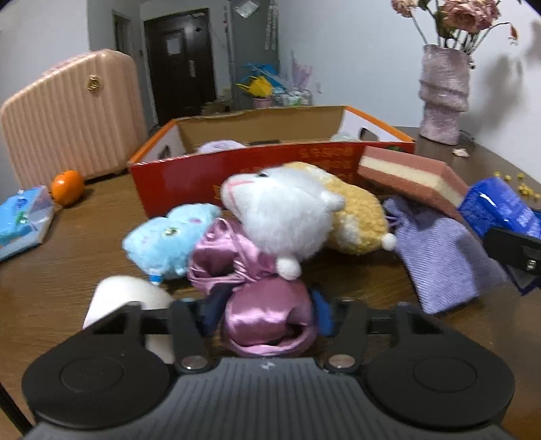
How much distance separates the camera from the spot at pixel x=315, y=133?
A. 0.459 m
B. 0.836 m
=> A
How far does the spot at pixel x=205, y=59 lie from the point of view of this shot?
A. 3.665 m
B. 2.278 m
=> A
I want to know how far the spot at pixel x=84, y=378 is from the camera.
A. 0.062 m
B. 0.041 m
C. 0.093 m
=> B
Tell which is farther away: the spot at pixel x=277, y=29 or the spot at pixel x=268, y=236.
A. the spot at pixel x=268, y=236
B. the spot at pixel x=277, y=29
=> B
